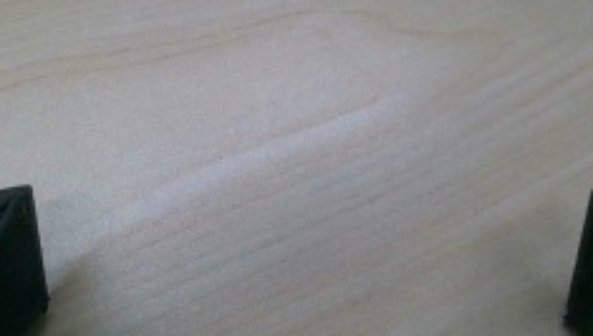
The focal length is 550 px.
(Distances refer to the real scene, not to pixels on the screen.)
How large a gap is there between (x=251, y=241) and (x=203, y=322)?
0.058 feet

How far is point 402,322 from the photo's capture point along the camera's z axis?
100 millimetres

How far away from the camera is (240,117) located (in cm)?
11.7

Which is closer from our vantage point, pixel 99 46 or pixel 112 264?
pixel 112 264

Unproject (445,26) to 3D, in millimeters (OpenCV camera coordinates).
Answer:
(34, -33, 130)

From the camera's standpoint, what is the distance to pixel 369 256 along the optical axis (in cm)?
10.5

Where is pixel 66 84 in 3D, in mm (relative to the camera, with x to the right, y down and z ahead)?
(-51, -18, 118)

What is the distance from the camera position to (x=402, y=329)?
0.100m

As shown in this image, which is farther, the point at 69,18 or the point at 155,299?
the point at 69,18

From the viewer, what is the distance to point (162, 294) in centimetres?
10.0

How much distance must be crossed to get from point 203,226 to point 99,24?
5.7cm

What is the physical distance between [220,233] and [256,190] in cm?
1.1

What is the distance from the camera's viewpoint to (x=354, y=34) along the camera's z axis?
0.421ft

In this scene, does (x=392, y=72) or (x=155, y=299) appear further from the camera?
(x=392, y=72)

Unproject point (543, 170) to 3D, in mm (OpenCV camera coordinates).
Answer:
(50, 1, 115)

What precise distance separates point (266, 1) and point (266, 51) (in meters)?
0.015

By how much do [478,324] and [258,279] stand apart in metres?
0.041

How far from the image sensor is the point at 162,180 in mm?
109

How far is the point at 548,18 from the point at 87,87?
0.352 feet

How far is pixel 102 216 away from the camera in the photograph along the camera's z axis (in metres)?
0.106

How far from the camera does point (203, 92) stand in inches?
4.69
